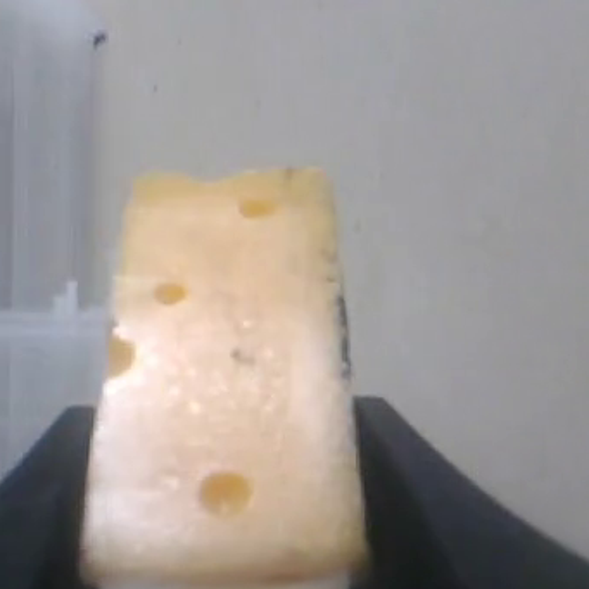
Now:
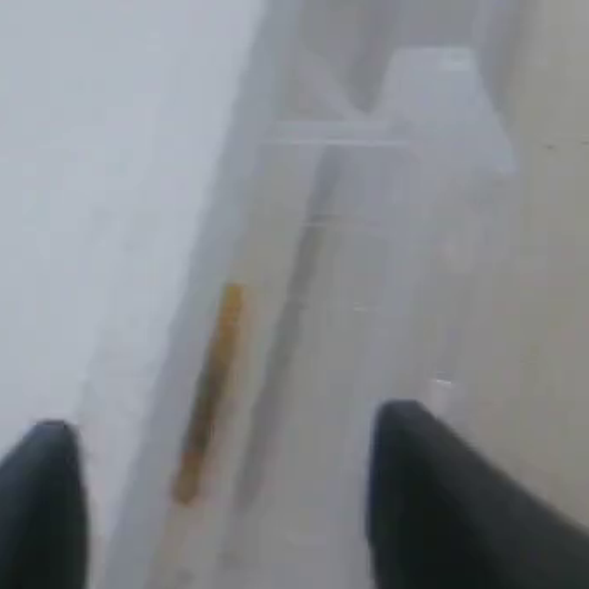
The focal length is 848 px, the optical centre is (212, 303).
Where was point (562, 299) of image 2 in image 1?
hidden
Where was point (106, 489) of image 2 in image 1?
out of view
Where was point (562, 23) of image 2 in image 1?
[130, 93]
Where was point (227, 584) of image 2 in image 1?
out of view
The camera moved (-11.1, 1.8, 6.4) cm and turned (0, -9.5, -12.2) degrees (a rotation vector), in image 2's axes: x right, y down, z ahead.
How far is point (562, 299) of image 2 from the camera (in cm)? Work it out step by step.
In image 1: hidden, so can't triangulate
Estimated depth ≈ 38.2 cm
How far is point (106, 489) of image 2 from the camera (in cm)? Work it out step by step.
In image 1: out of view, so can't triangulate
Estimated depth ≈ 19.3 cm
